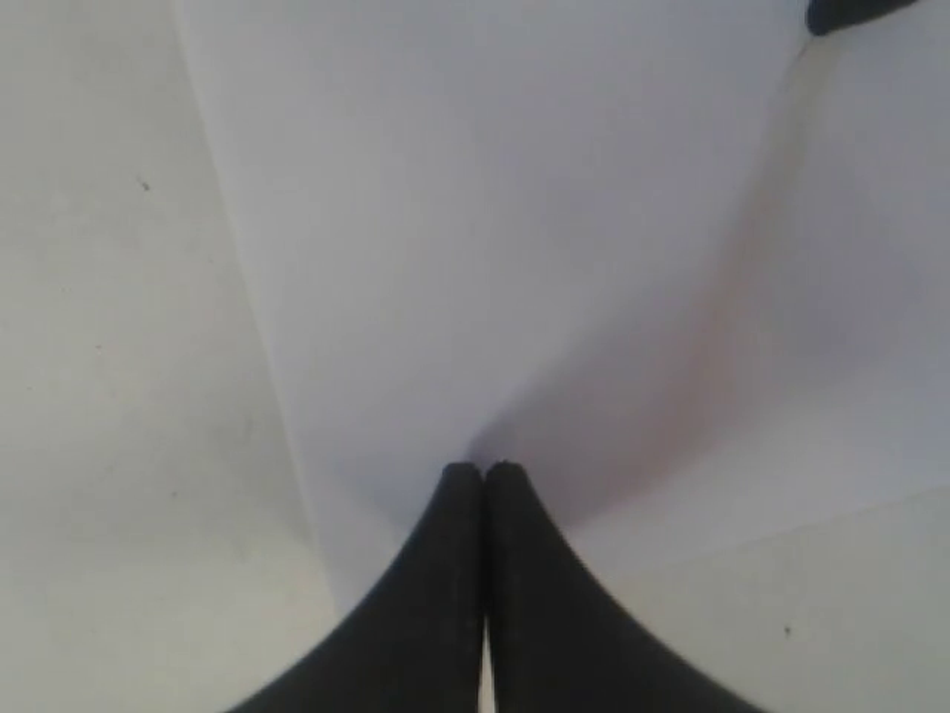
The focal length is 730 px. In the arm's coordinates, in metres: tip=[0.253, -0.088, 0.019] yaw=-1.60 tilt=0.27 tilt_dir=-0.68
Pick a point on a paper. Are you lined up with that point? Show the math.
Paper: pixel (536, 233)
Going straight down, the gripper lands at: (475, 502)
Error right in the image ~ 0.010 m
Error up in the image ~ 0.046 m
Image right, in the arm's axes = (cos(yaw), sin(yaw)) = (cos(-1.60), sin(-1.60)) = (-0.029, -1.000)
Image up, in the arm's axes = (-sin(yaw), cos(yaw)) = (1.000, -0.029)
Move = error right * image right + error up * image up = 0.010 * (-0.029, -1.000) + 0.046 * (1.000, -0.029) = (0.046, -0.011) m
Goal = tip + move = (0.253, -0.088) + (0.046, -0.011) = (0.299, -0.099) m
Distance to move = sqrt(0.046**2 + (-0.011)**2) = 0.047 m
Lined up (within 0.02 m)? 0.047 >= 0.02, so no
